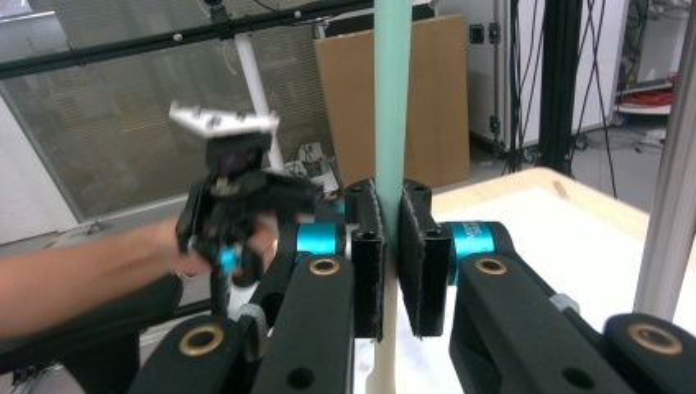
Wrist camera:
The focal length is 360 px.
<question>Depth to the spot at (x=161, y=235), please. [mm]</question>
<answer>332 mm</answer>
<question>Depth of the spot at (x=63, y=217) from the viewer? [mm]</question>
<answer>2371 mm</answer>
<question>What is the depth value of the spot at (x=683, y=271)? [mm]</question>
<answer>192 mm</answer>
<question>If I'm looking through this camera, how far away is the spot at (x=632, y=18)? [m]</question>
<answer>2.179 m</answer>
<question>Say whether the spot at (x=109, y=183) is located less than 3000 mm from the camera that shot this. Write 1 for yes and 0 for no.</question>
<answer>1</answer>
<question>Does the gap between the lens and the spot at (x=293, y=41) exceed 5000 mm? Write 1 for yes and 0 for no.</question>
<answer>0</answer>
